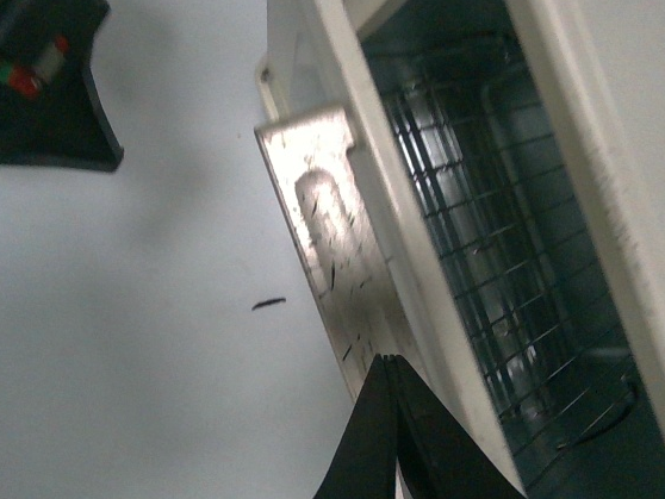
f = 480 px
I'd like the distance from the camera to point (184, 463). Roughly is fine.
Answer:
~10 in.
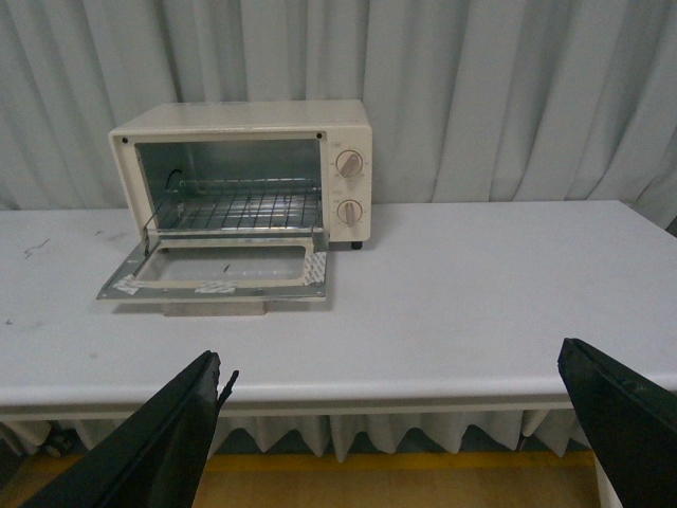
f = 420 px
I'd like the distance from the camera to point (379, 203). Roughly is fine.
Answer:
~32 in.
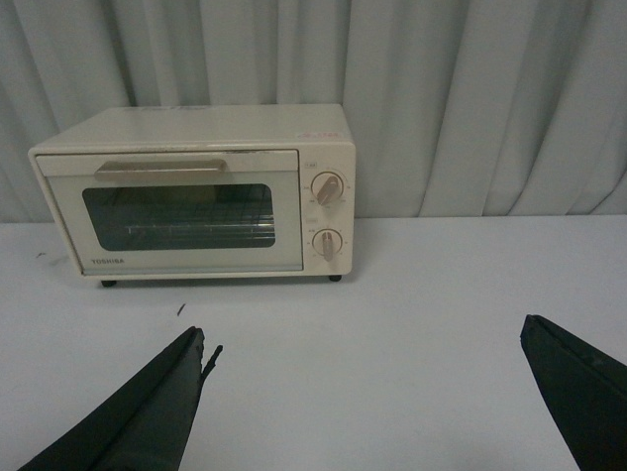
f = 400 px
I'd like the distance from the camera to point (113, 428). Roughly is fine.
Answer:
~3 in.
